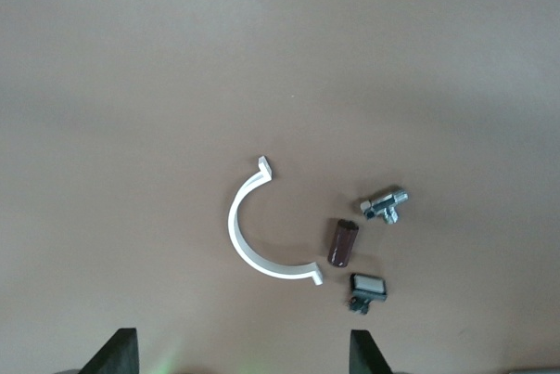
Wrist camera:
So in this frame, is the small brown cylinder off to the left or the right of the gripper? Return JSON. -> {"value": "right"}
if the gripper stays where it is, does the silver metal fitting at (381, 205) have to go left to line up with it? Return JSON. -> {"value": true}
